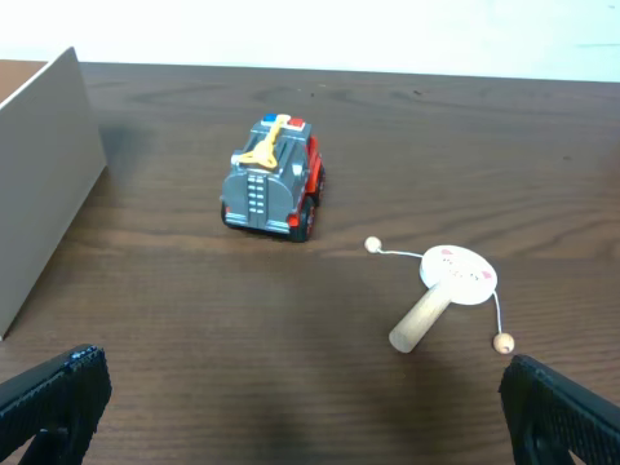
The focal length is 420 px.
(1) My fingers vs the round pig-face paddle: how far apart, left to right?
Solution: Right: 101 millimeters
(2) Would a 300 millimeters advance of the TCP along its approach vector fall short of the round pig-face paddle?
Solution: No
